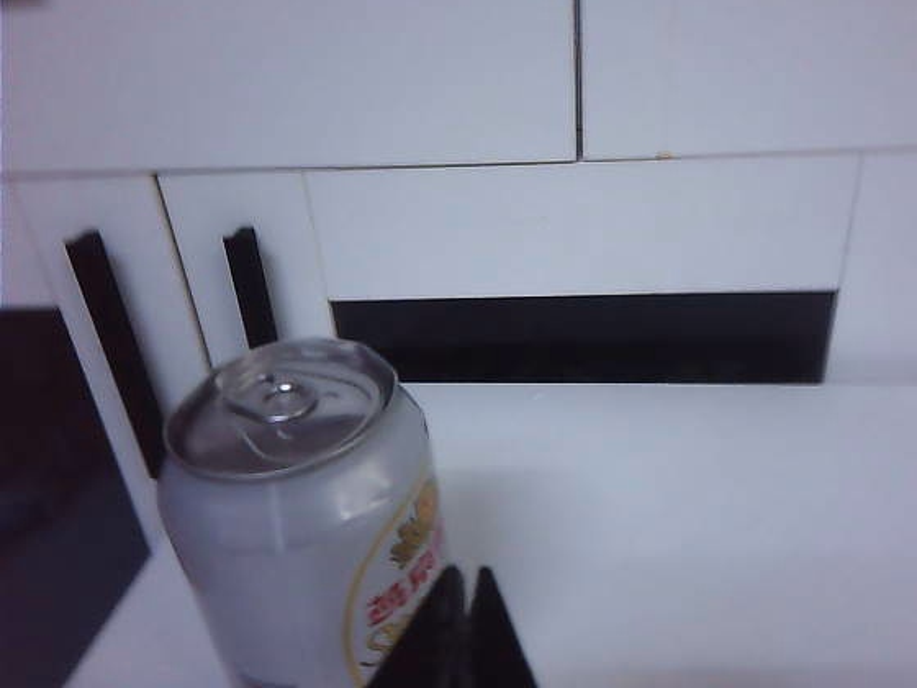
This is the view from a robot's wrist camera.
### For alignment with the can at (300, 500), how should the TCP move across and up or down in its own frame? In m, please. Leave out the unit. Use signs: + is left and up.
[0.040, -0.036]

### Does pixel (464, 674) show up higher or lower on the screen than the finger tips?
lower

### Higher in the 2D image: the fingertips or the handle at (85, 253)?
the handle at (85, 253)

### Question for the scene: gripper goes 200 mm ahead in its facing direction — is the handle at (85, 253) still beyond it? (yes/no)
yes

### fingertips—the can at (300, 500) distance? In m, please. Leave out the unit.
0.071

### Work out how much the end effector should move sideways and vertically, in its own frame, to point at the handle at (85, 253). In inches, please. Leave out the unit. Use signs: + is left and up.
[8.3, -3.5]

